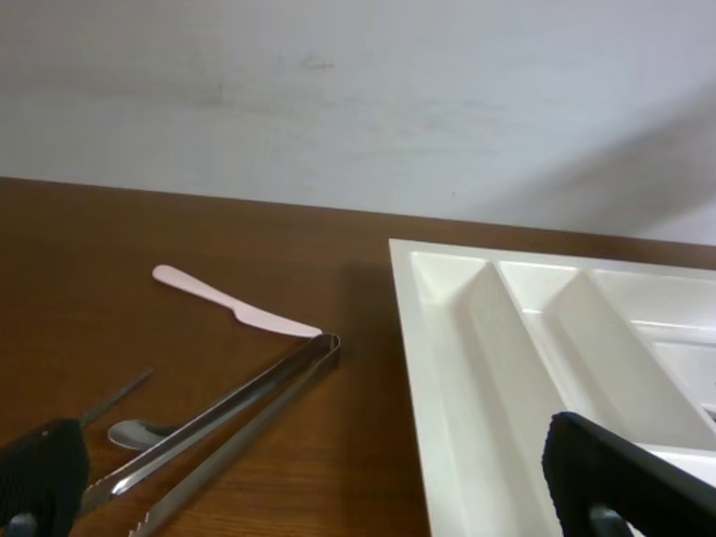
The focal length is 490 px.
Less than 80cm between the lens and the surface at [103, 284]? Reply YES or NO.
=> YES.
From this vantage point, how far off is the surface at [75, 257]? No need to be exact.
=> 45cm.
From the surface at [75, 257], how far is the surface at [683, 78]? No need to be exact.
=> 68cm.
What's the depth to the surface at [510, 179]? No need to be exact.
=> 62cm.
Of the two, the surface at [670, 102] and the surface at [129, 303], which is closest to the camera?
=> The surface at [129, 303].
